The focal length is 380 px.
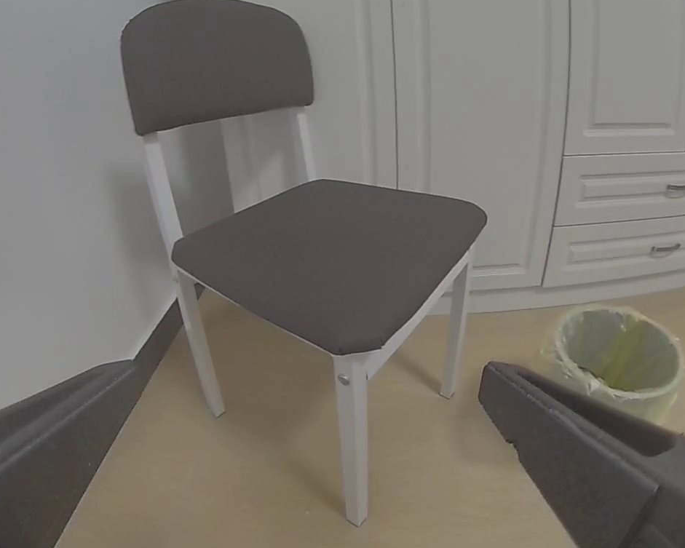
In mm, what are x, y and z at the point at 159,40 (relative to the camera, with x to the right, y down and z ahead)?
(-266, -328, 435)

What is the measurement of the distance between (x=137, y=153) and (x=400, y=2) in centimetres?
68.4

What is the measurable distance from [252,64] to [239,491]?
30.14 inches

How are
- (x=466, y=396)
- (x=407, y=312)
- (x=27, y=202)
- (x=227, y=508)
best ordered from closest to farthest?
1. (x=407, y=312)
2. (x=27, y=202)
3. (x=227, y=508)
4. (x=466, y=396)

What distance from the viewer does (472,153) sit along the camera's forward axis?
31.56 inches

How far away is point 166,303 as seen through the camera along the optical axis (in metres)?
0.955

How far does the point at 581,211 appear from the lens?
2.848 feet

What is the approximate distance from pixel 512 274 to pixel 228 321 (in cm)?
79.2

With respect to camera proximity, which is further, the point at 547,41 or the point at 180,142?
the point at 180,142

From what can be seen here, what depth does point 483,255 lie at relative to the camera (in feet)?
3.099

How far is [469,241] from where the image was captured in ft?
1.741

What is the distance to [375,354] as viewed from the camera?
41.6 cm

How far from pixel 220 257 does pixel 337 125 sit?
438 millimetres

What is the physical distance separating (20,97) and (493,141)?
930 mm

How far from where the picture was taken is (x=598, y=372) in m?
0.674

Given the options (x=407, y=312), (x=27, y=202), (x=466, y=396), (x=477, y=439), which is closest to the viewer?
(x=407, y=312)

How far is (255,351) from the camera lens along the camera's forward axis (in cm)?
97.9

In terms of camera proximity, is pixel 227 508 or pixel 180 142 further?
pixel 180 142

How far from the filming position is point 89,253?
2.135 ft

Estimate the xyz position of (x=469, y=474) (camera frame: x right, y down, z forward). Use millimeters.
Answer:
(231, 373, 665)

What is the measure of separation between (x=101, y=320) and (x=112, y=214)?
225 mm

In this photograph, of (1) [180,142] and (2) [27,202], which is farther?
(1) [180,142]

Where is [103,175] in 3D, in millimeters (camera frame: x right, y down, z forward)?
(-492, -184, 666)
